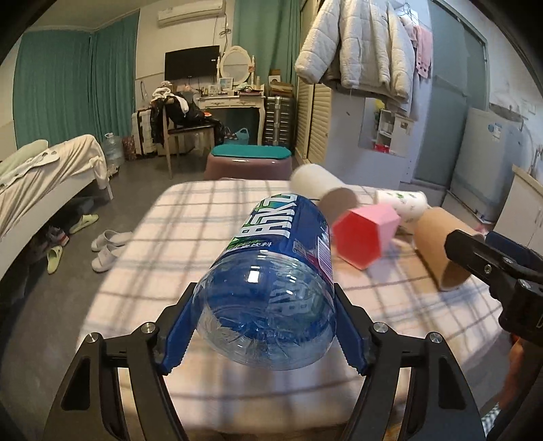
what is distance of the spot at (x=389, y=138) to the camera
(Unit: mm) A rough figure will do. Write numbers in words.
two thousand two hundred fifty millimetres
what is distance of the spot at (x=176, y=83) to the camera
(Unit: mm) A rough figure will do. Write numbers in words.
two thousand twenty-three millimetres
what is distance of the spot at (x=374, y=235) to the camera
(Unit: mm) A rough figure will do. Write numbers in words.
one hundred ninety-three millimetres
